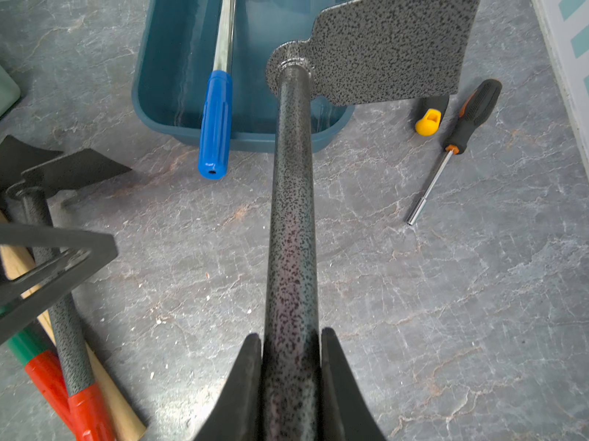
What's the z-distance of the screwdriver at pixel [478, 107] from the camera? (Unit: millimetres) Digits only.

298

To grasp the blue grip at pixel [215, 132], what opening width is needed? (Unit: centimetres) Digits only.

3

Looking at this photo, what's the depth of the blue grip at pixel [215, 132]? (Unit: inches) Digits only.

9

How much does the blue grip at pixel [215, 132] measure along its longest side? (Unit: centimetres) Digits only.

11

